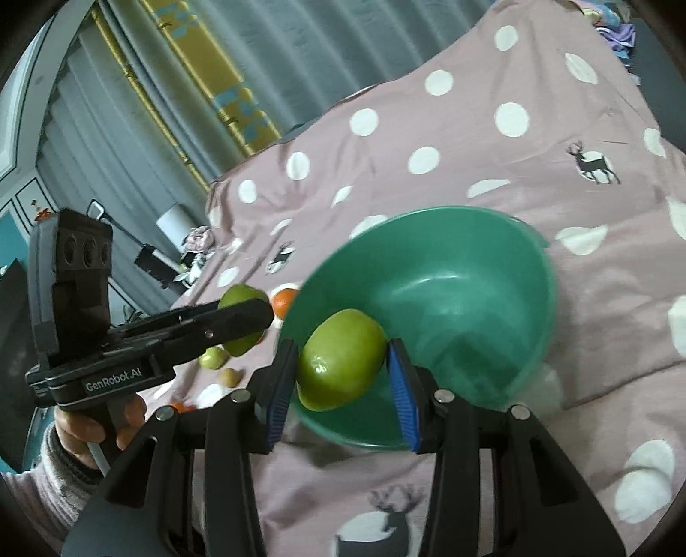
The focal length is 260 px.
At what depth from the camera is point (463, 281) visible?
236 mm

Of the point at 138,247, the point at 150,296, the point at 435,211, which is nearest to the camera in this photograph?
the point at 435,211

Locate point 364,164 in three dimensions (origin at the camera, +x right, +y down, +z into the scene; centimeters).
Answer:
(4.4, -26.1, 55.5)

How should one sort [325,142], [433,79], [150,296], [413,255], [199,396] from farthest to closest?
[150,296], [325,142], [433,79], [199,396], [413,255]

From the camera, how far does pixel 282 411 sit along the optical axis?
0.273ft

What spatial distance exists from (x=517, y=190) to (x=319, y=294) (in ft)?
0.941

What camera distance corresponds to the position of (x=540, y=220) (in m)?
0.238

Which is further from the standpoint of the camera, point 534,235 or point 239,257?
point 239,257

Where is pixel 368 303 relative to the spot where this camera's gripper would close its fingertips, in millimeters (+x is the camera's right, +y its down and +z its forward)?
(24, -11, 149)

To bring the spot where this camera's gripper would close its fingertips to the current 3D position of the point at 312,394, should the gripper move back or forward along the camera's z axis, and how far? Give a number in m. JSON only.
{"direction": "back", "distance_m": 0.025}

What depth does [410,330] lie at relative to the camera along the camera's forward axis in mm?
240

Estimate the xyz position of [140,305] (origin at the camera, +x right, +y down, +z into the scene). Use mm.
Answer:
(-2052, 257, 2047)

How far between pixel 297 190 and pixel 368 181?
0.700ft

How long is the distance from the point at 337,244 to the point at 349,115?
0.345m

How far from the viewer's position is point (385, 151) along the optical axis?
20.58 inches

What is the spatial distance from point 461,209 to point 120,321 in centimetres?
280.6

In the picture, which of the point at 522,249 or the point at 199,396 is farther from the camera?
the point at 199,396

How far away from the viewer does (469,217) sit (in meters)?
0.206

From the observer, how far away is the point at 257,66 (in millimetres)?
754

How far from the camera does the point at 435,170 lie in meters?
0.438

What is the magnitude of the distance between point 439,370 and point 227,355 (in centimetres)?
31.9

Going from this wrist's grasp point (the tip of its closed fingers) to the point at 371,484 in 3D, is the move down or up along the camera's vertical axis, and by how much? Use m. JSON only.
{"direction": "down", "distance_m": 0.108}

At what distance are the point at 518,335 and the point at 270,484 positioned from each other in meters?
0.227

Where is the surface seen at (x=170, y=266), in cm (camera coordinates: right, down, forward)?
(-106.7, -8.2, 135.5)

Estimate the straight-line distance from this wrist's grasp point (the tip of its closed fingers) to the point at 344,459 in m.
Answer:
0.098

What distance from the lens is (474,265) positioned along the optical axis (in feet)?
0.740

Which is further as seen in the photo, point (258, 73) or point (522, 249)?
point (258, 73)
